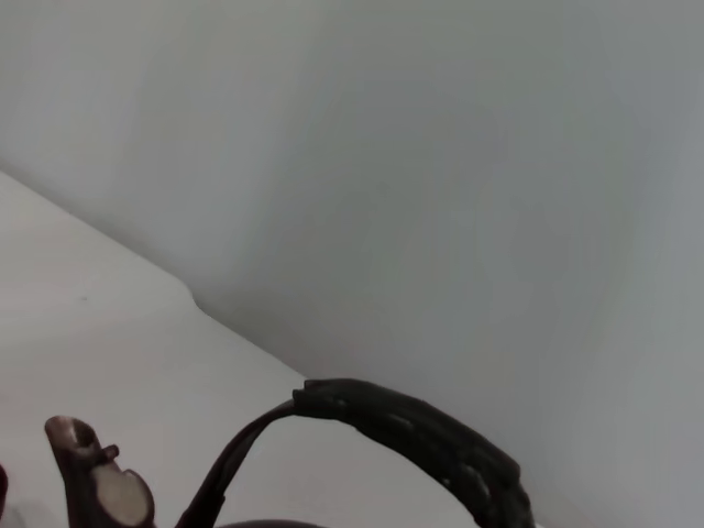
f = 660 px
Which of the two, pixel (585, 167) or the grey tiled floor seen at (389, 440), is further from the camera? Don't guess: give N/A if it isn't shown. N/A
